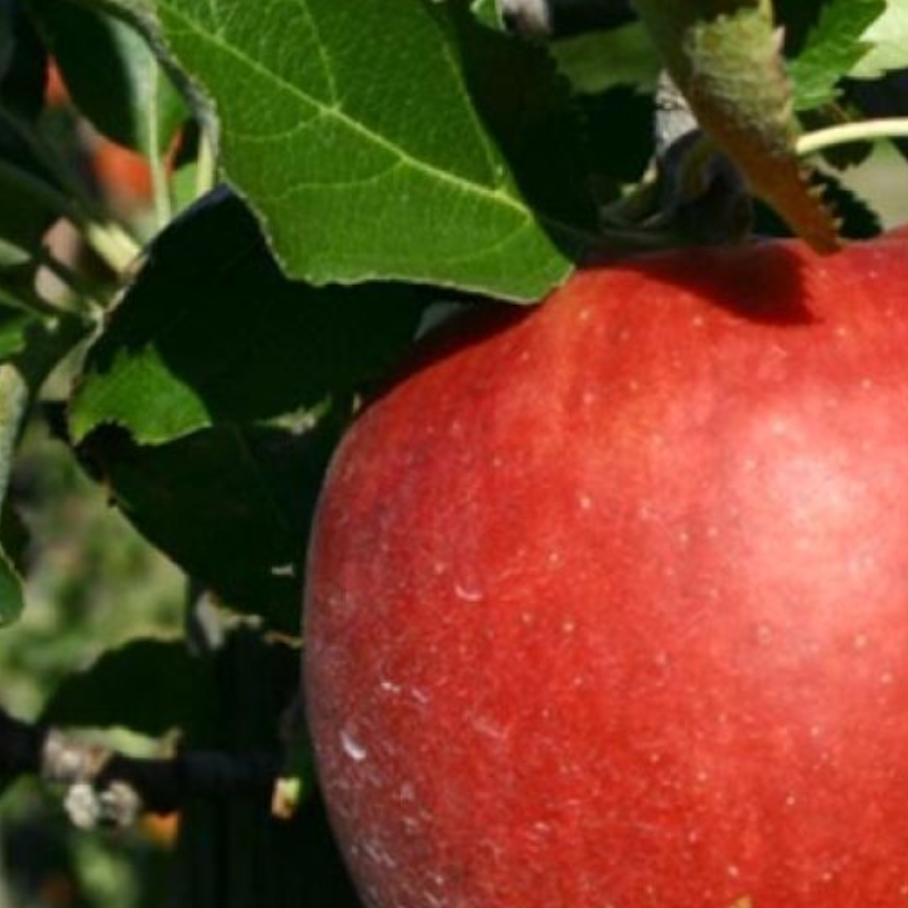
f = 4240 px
1. Quick one: depth of the green leaf at pixel 234,334? Answer in a sentence.
The z-distance from the camera to the green leaf at pixel 234,334 is 37.8 cm.
2. Checking: how far is the green leaf at pixel 234,334 from the red apple at pixel 783,678? Answer in a sentence.
Measured in 3D, the distance from the green leaf at pixel 234,334 to the red apple at pixel 783,678 is 6.6 cm.
